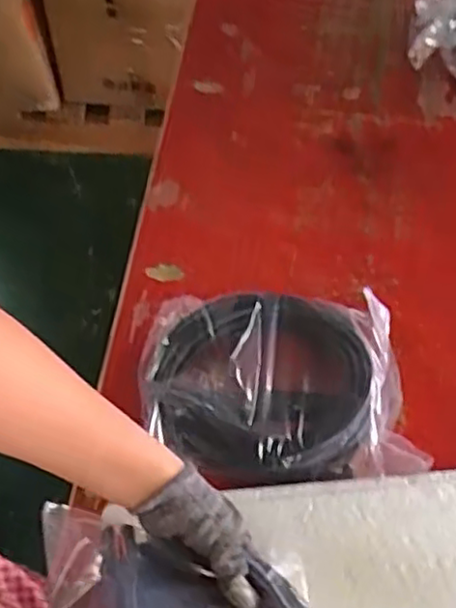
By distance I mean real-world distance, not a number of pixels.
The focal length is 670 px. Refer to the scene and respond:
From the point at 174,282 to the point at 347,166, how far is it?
0.32 metres

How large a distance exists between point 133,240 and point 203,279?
4.20 inches

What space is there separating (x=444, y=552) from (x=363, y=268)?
37.5 cm

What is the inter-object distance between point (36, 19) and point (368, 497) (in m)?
1.67

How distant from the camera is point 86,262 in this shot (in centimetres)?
193.9

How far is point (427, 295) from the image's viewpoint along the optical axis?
78.1cm

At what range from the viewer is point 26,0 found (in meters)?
1.85

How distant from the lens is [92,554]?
1.522ft

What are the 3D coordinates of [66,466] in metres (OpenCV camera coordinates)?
(-0.112, 0.114, 0.459)

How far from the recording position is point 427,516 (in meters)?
0.56

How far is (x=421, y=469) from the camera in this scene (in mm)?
591

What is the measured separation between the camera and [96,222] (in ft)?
6.22

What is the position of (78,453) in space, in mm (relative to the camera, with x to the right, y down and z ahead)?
(-101, 104, 453)

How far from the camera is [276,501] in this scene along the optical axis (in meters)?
0.57

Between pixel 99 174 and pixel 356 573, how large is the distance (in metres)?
1.49

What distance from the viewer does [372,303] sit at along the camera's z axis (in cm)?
71.5

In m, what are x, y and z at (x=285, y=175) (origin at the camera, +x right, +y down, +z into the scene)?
(0.080, -0.160, 0.939)
